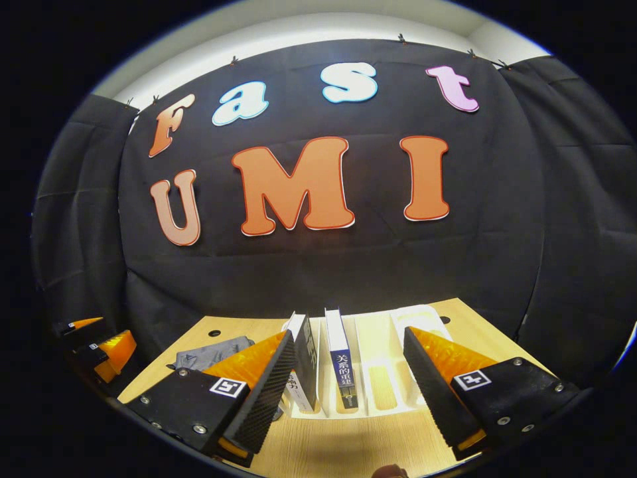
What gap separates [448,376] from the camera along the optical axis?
6.6cm

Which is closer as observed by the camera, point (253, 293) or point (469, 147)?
point (469, 147)

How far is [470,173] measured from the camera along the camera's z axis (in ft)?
1.82

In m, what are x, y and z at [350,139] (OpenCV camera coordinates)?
(0.087, -0.331, 0.559)

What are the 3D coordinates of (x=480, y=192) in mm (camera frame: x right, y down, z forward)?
(562, -194, 571)

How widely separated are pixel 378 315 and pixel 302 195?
427 millimetres

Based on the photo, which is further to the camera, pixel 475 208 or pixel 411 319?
pixel 475 208

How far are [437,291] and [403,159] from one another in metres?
0.57

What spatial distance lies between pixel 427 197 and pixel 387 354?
0.54m

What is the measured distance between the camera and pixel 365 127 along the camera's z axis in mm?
544

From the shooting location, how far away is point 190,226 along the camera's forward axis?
67.8cm

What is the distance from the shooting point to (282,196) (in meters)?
0.62

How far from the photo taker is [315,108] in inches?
21.22

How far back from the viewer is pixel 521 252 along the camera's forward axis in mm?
596

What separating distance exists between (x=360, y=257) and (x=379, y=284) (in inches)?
5.52

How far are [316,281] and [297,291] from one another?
0.300 feet

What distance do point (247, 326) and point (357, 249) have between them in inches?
22.10

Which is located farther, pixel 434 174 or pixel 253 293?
pixel 253 293

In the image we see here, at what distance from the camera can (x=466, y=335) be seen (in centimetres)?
46.7

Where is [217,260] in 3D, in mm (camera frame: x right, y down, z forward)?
(-368, 85, 706)

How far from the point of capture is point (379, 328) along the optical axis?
0.46 metres
